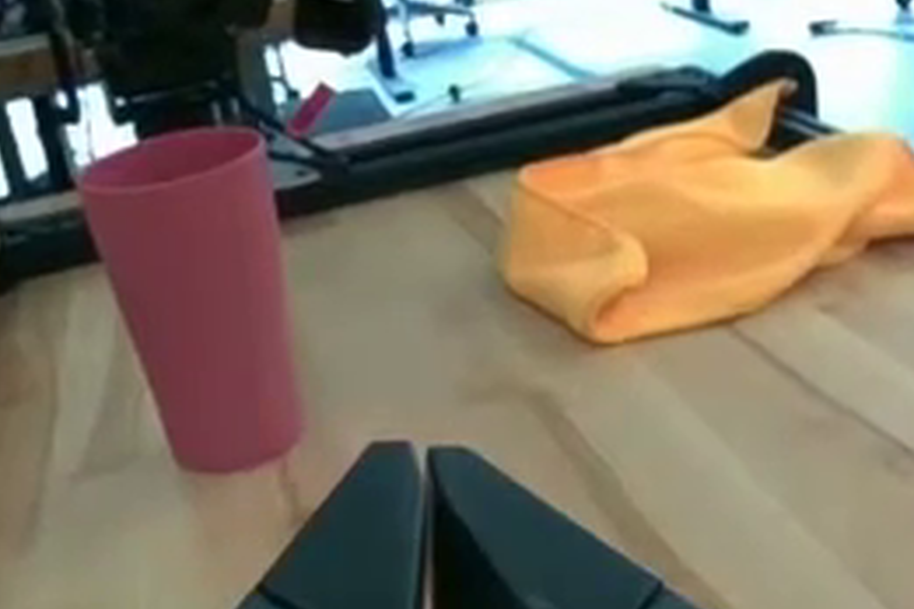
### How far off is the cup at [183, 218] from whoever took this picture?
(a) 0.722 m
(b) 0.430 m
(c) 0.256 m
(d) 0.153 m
(b) 0.430 m

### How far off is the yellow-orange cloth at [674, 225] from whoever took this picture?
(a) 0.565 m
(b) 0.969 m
(a) 0.565 m

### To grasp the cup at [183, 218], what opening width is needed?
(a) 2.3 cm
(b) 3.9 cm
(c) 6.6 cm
(c) 6.6 cm

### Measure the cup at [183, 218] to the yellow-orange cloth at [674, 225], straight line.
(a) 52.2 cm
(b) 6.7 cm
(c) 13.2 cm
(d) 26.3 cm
(d) 26.3 cm

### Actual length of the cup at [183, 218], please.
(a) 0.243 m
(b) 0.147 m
(b) 0.147 m

